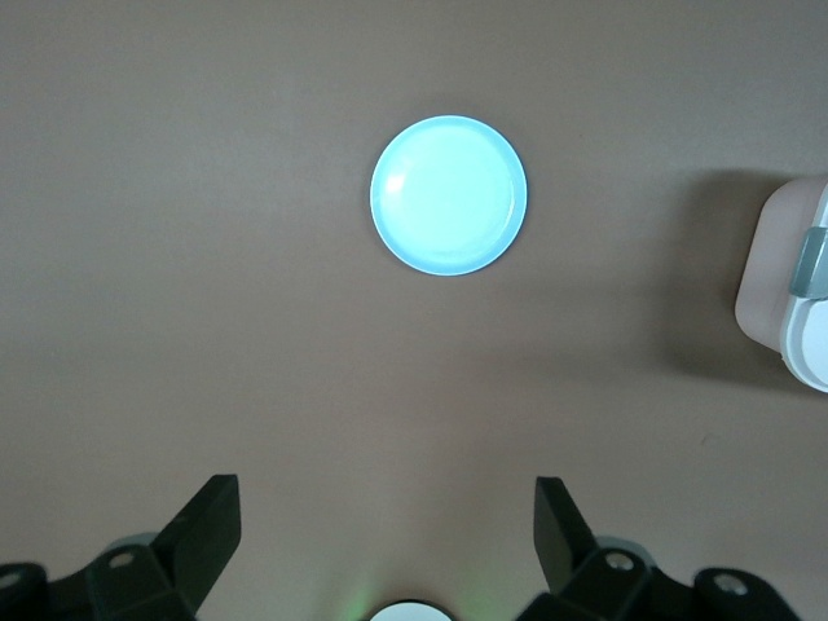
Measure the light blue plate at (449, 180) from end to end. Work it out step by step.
Real size ≈ 18.5 cm
Edges: (448, 117), (448, 274)
Apparent size = 274 - 117 = 157 px
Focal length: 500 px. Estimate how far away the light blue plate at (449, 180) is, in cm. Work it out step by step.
Depth = focal length * real size / apparent size = 500 * 18.5 / 157 = 58.9 cm
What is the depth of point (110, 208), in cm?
63.3
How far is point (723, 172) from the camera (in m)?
0.59
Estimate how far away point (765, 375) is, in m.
0.63
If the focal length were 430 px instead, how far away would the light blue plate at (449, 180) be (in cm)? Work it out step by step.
Depth = focal length * real size / apparent size = 430 * 18.5 / 157 = 50.7 cm
